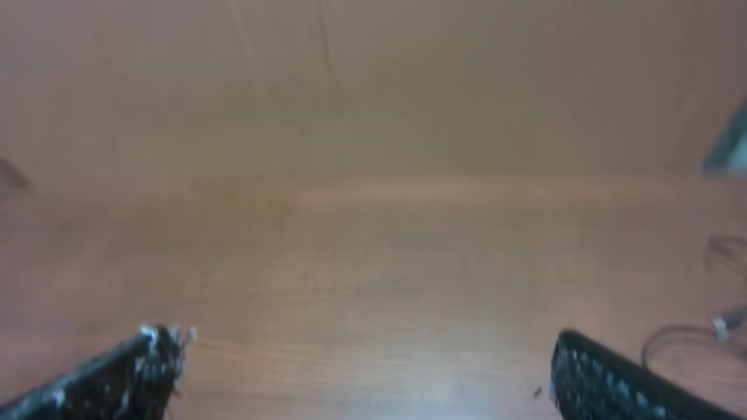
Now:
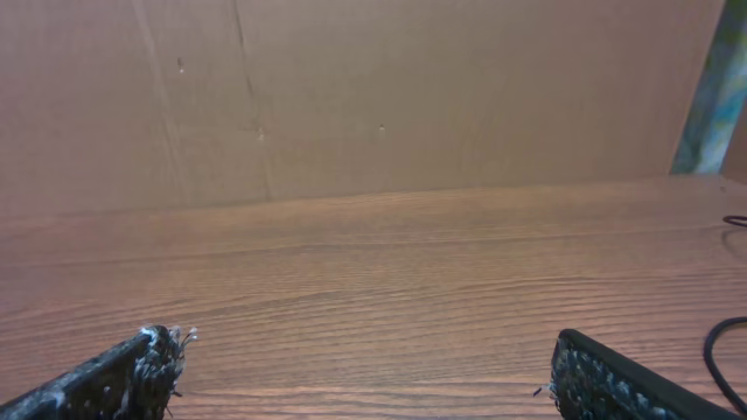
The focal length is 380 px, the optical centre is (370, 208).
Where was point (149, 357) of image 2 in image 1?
on the gripper
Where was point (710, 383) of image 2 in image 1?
hidden
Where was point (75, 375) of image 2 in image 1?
on the gripper
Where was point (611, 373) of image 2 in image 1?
on the gripper
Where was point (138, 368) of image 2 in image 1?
on the gripper
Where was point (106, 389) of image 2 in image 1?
on the gripper
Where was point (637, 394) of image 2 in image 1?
on the gripper
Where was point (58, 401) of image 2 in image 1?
on the gripper
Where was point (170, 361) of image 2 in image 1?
on the gripper
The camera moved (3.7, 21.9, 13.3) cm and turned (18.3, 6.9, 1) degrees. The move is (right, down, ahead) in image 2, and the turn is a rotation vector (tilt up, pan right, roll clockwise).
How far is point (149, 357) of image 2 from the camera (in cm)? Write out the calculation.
In image 1: it moves with the camera, so can't triangulate
Depth ≈ 8.0 cm
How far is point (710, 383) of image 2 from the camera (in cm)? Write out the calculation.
In image 1: hidden, so can't triangulate
Depth ≈ 28.0 cm
